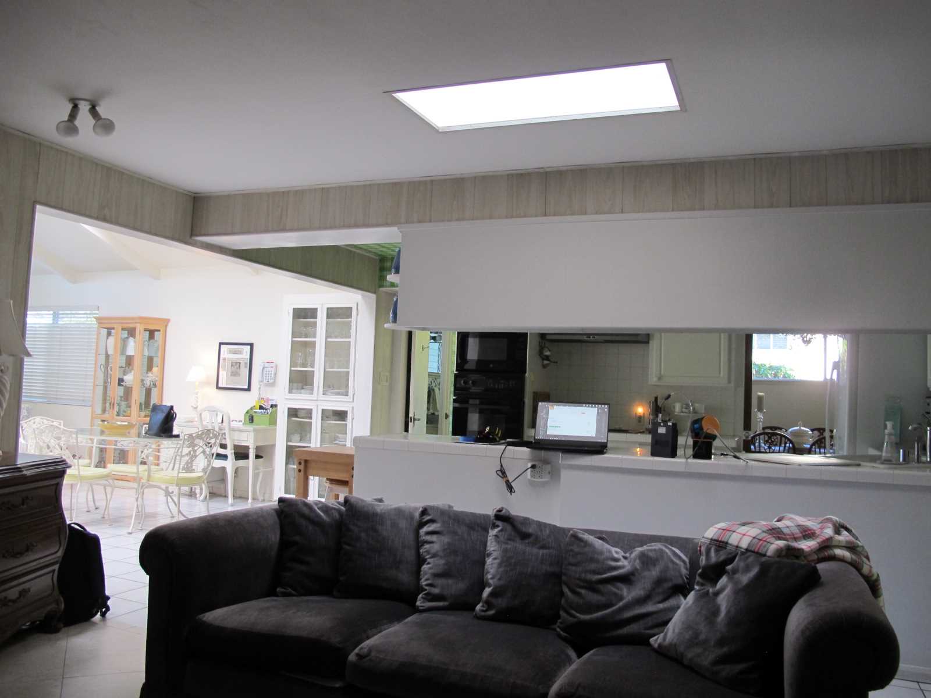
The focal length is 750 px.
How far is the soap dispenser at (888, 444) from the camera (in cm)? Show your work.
Opposite edges: (889, 420), (889, 463)
True size ~ 23.9 cm
Size in pixels = 463 - 420 = 43 px
Depth = focal length * true size / size in pixels = 750 * 23.9 / 43 = 416.9 cm
